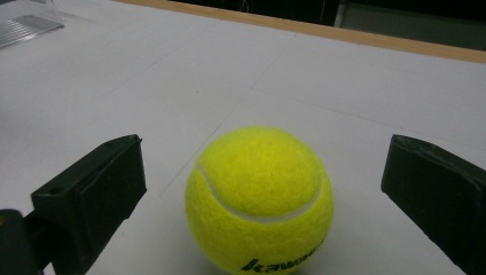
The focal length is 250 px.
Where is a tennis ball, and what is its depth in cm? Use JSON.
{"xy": [258, 193], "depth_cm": 8.5}
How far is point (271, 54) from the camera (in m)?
0.291
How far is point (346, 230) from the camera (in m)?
0.139
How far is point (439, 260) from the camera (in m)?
0.128
